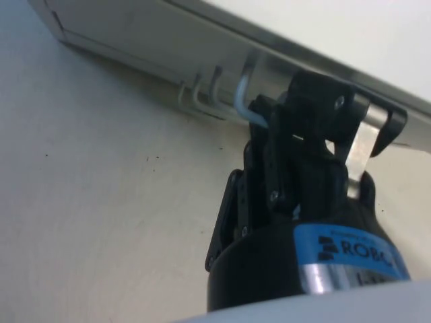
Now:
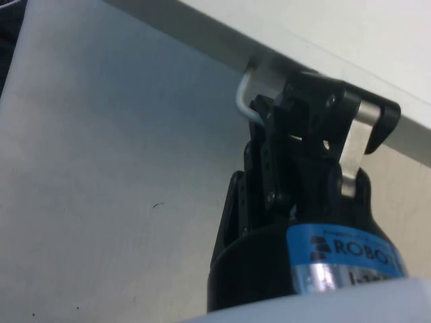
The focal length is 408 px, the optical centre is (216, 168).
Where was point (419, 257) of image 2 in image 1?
out of view
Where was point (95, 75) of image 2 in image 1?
out of view
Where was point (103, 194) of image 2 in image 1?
out of view
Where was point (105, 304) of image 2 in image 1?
out of view
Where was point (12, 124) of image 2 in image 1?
out of view
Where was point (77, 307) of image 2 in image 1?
out of view
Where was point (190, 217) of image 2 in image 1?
out of view
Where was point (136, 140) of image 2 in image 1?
[13, 271]
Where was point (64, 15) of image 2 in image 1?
out of view
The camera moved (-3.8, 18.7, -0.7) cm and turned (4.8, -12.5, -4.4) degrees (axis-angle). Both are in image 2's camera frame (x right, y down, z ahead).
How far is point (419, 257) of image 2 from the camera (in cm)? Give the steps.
Same point in image 1: out of view, so can't triangulate
Depth: about 54.0 cm
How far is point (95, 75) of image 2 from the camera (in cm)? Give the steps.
Same point in image 1: out of view, so can't triangulate
Depth: about 52.4 cm
